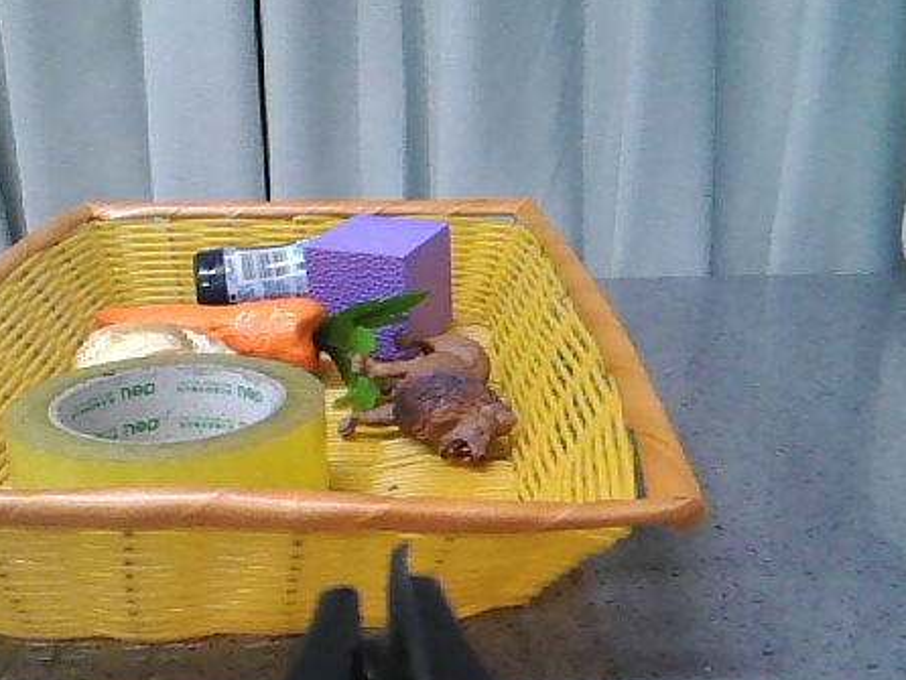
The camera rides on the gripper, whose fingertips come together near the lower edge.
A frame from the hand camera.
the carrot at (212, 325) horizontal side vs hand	left
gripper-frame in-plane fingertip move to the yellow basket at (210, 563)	left by 4.7 cm / down by 7.4 cm
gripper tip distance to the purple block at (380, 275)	41.4 cm
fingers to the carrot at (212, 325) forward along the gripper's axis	40.0 cm
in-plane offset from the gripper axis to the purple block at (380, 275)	right by 0.3 cm / down by 5.7 cm
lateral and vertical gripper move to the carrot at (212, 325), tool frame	left by 8.5 cm / down by 8.2 cm
